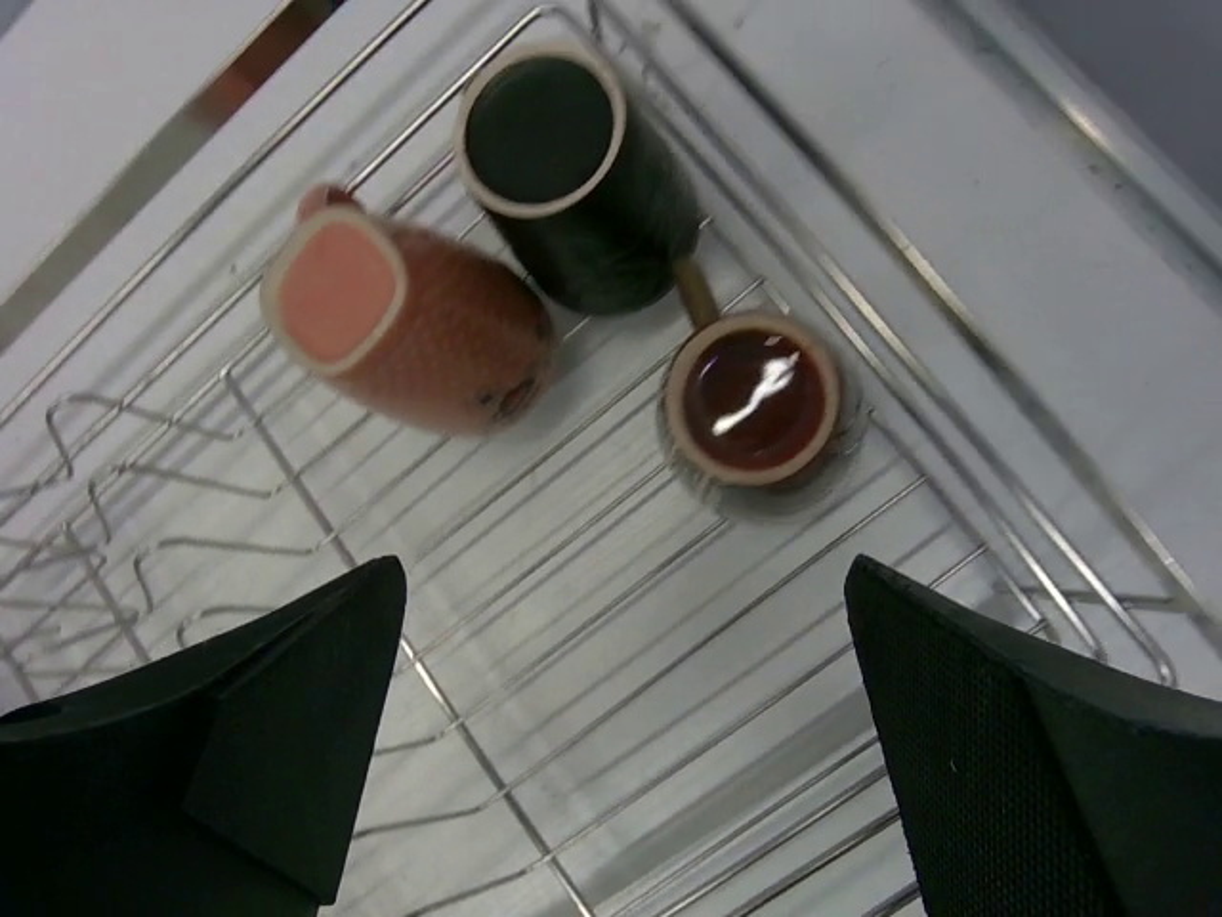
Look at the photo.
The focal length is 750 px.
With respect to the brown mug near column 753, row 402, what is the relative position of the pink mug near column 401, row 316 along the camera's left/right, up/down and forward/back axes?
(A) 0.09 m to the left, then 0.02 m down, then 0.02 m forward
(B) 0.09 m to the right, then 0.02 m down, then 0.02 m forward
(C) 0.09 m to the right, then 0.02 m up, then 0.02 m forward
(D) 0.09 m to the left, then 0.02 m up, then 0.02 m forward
(D)
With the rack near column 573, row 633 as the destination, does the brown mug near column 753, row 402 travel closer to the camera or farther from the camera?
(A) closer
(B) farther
(B)
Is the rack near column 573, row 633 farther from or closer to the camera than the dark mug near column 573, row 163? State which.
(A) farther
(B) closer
(A)
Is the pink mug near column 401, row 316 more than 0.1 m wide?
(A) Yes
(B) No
(B)
